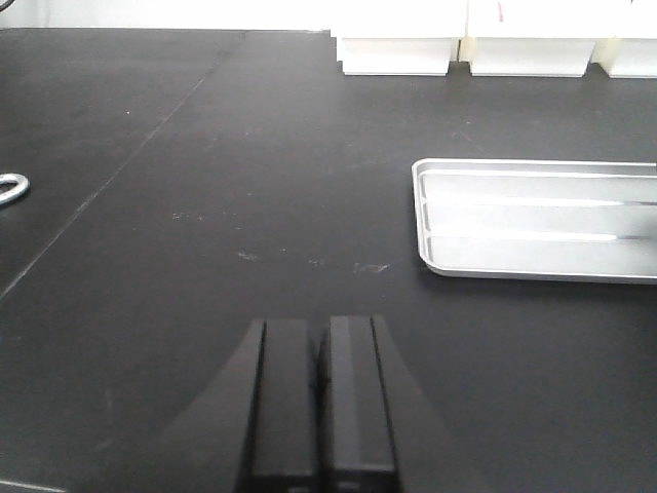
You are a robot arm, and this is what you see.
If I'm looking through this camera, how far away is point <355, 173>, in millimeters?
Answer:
I'd estimate 447 mm.
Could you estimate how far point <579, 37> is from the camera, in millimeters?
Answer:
It's 566 mm away.
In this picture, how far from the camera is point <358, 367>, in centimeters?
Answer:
About 9.4 cm from the camera.
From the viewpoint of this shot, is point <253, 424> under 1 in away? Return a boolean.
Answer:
False
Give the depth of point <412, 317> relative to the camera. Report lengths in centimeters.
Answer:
30.1 cm.
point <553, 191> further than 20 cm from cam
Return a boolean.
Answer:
True
